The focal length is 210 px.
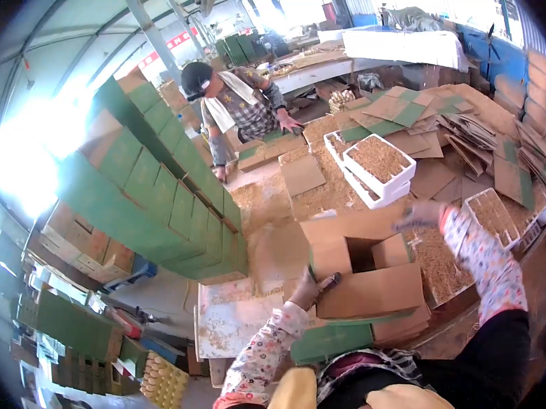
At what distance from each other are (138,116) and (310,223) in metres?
0.60

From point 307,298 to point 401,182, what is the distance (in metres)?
0.54

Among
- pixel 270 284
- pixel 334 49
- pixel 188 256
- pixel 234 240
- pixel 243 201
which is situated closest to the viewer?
pixel 188 256

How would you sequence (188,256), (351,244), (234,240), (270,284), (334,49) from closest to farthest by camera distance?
(351,244) < (188,256) < (270,284) < (234,240) < (334,49)

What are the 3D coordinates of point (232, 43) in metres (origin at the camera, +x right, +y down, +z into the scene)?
(-1.004, -4.004, 3.991)

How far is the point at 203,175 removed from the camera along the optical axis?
830 mm

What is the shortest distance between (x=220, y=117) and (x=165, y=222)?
87.3 cm

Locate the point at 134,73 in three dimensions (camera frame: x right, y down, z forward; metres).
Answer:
(-0.509, -0.484, 0.533)

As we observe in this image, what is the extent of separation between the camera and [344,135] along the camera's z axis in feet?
3.07

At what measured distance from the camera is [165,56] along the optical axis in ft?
3.60

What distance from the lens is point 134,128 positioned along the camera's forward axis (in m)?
0.50

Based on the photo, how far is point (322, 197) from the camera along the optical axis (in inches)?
34.50

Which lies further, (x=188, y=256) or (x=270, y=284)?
(x=270, y=284)

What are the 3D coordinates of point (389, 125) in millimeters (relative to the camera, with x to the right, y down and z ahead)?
(542, -372, 821)

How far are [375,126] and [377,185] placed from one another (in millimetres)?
360

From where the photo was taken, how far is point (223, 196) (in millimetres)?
958

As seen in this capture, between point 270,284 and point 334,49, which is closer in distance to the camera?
point 270,284

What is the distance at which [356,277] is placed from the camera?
1.357 feet

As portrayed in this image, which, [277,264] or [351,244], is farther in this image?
[277,264]

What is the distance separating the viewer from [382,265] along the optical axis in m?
0.44

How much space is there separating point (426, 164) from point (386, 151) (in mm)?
235

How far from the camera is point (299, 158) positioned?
1.10 meters

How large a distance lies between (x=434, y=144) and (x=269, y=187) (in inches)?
34.63
